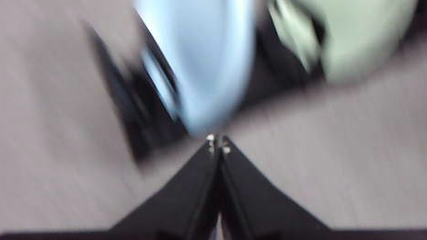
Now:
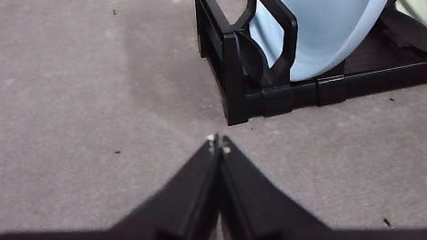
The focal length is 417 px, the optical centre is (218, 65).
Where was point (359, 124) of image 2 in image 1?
hidden
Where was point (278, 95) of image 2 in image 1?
[173, 132]
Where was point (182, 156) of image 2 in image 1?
[98, 202]
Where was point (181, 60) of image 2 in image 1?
[88, 96]
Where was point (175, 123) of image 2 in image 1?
[88, 169]
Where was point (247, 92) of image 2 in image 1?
[147, 133]
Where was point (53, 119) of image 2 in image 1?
out of view
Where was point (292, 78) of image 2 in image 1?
[183, 116]
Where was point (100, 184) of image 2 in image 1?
hidden
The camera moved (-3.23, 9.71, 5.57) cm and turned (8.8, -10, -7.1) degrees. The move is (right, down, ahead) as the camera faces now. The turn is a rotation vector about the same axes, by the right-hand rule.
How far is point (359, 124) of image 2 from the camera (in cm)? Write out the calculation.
In image 1: hidden, so can't triangulate
Depth ≈ 31.6 cm
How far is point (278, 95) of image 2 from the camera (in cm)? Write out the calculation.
In image 1: (173, 132)
Lens distortion: small
Without the rotation = (173, 132) rotated by (-8.8, 10, 7.1) degrees = (233, 198)
Parallax in y = 198 − 95 = 103 px
Pixels from centre = 198 − 65 = 133 px
Depth = (focal length × move down − pixels from centre × move ahead) ÷ parallax = (417 × 9.71 − 133 × 5.57) ÷ 103 = (4049.07 − 740.81) ÷ 103 = 3308.26 ÷ 103 = 32.1 cm
